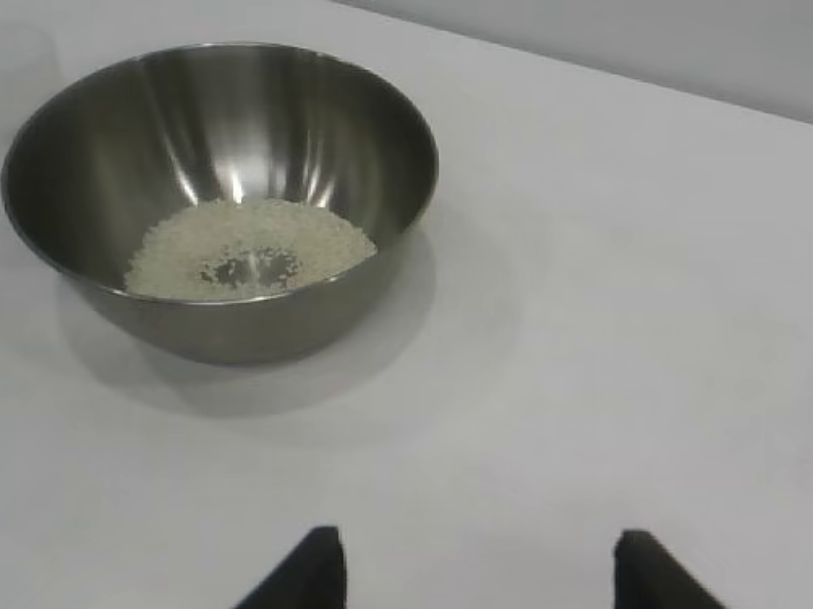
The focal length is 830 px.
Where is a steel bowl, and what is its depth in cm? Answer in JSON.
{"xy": [161, 133], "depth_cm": 50.6}
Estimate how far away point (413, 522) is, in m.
0.409
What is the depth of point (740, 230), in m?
0.575
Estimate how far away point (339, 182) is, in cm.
52.9
